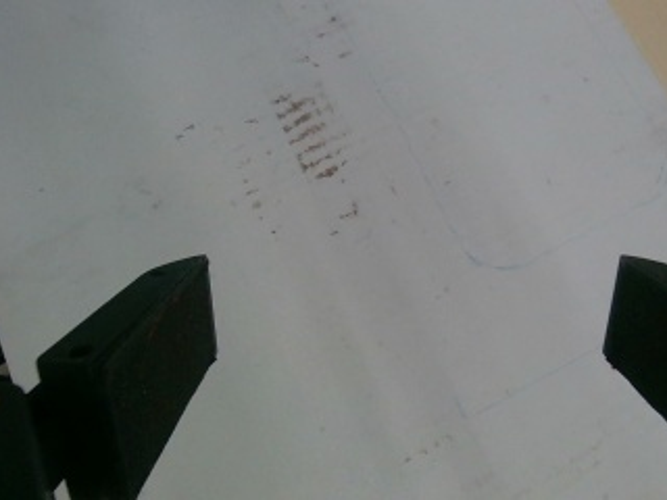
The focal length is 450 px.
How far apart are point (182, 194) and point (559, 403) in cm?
29.1

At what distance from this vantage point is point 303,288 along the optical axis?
0.307 m

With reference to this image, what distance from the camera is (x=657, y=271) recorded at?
0.267 feet

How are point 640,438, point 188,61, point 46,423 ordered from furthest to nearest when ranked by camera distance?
1. point 188,61
2. point 640,438
3. point 46,423

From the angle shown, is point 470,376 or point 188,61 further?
point 188,61

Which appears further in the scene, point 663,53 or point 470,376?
point 663,53

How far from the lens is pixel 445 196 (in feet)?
1.042

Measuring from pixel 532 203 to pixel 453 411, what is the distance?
0.511 ft

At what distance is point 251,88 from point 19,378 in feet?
0.807

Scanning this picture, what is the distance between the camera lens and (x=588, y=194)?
1.038 feet

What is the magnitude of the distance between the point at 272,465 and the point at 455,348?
0.138 m

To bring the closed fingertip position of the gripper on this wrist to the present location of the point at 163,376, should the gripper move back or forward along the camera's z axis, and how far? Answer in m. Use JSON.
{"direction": "back", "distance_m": 0.035}

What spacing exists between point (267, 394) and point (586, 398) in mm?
210

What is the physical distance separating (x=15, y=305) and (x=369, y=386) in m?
0.237

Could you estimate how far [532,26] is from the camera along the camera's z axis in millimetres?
344

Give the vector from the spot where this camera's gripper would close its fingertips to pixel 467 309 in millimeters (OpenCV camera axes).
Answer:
(74, 34, 190)

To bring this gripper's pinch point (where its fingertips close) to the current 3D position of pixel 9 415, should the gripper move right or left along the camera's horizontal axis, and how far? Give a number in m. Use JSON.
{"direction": "left", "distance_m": 0.056}

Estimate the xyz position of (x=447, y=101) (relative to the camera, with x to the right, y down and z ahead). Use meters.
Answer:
(0.085, -0.111, 0.332)

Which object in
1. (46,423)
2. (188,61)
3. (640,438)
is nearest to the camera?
(46,423)

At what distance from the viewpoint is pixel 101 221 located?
1.048 ft

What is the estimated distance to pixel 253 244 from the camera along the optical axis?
0.314 metres

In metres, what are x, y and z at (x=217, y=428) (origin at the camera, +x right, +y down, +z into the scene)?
(-0.072, 0.112, 0.291)

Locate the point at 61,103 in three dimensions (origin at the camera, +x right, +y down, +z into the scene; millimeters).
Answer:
(-194, -106, 338)

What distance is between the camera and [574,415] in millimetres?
286

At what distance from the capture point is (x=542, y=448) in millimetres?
283

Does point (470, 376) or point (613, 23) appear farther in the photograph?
point (613, 23)

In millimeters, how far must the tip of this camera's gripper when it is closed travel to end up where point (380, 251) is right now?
200
